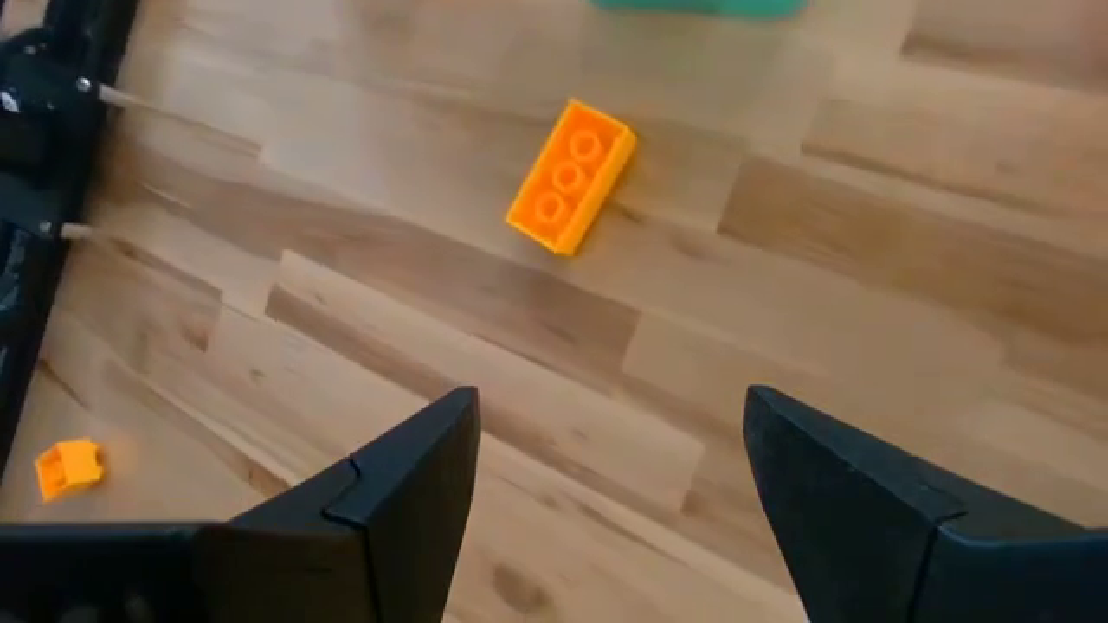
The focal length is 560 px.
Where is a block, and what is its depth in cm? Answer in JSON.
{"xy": [568, 177], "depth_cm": 26.1}
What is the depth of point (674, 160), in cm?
26.4
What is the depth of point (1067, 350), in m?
0.204
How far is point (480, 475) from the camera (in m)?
0.291
